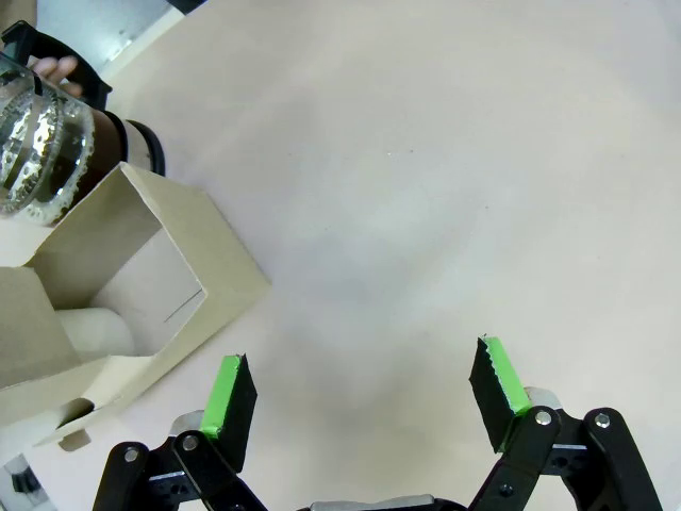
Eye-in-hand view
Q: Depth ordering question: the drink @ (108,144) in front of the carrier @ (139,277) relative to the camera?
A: yes
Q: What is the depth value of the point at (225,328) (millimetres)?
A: about 253 mm
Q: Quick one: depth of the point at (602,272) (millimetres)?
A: about 218 mm
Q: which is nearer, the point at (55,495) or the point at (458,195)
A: the point at (458,195)
